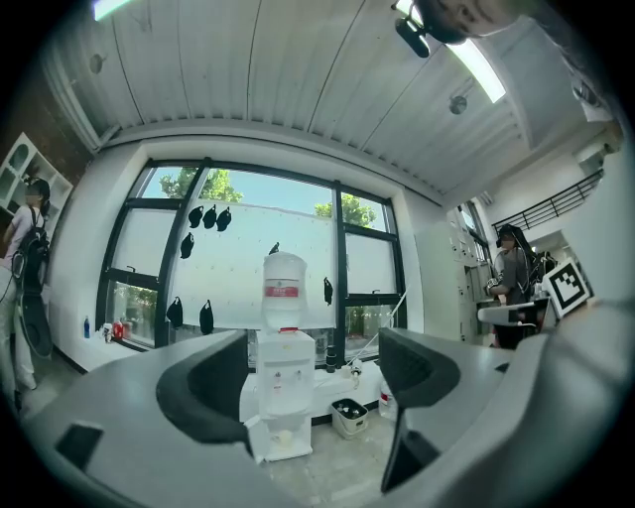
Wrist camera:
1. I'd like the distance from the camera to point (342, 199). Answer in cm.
Close to 198.1 cm.
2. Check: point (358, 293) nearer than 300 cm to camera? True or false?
True
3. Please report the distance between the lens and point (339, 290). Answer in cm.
About 151.0 cm from the camera.
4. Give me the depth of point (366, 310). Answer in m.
Around 1.640 m.
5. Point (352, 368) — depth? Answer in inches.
44.5 in from the camera.
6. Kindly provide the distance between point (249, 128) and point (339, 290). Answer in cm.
Approximately 205.0 cm.
